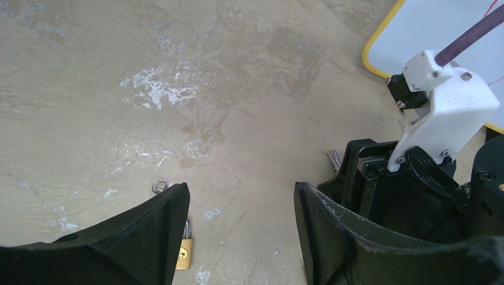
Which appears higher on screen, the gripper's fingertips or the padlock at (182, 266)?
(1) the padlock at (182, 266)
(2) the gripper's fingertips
2

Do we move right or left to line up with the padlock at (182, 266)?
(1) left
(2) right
1

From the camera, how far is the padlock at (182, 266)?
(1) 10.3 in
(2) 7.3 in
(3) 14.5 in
1

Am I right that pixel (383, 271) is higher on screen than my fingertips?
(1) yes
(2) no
2

